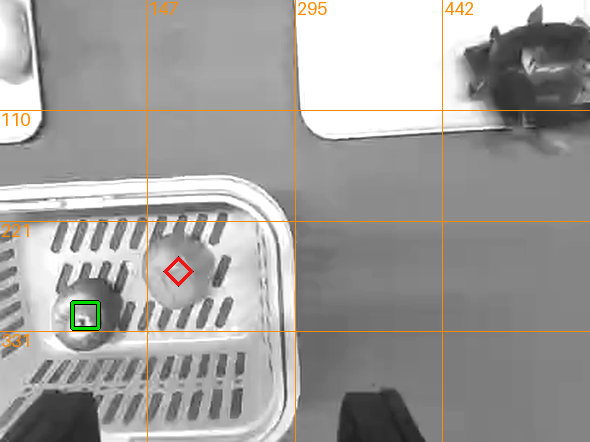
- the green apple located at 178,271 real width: 77 mm
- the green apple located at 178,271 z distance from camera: 556 mm
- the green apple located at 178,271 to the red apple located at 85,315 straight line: 107 mm
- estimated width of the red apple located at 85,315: 64 mm
